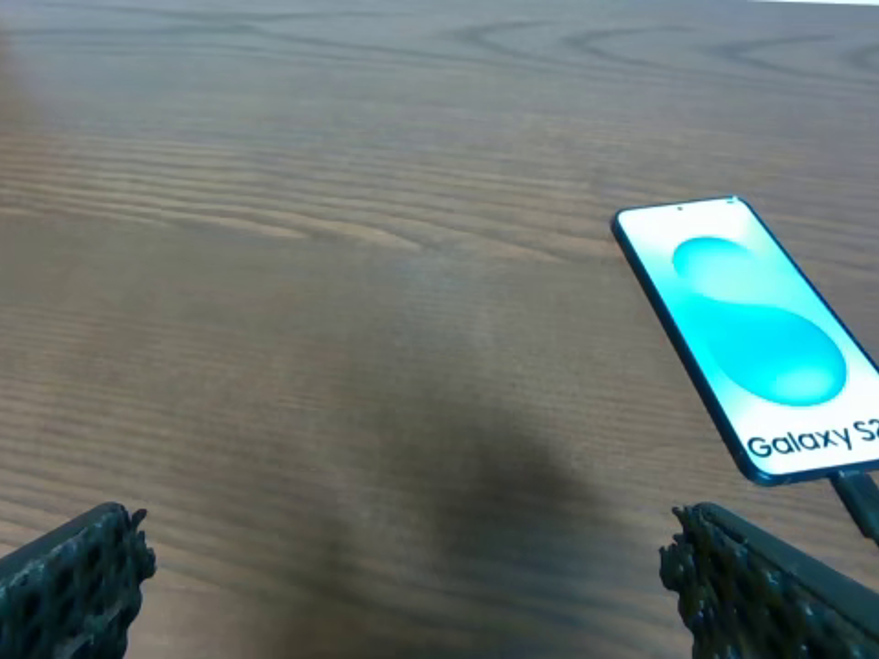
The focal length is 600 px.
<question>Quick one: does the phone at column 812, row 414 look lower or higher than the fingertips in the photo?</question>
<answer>higher</answer>
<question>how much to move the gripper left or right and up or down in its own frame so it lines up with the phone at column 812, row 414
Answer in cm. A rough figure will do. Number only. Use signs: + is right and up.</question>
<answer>17, -6</answer>
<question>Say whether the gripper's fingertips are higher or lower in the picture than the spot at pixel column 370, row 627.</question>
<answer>higher</answer>
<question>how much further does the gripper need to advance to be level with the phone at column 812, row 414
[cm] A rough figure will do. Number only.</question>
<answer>13</answer>
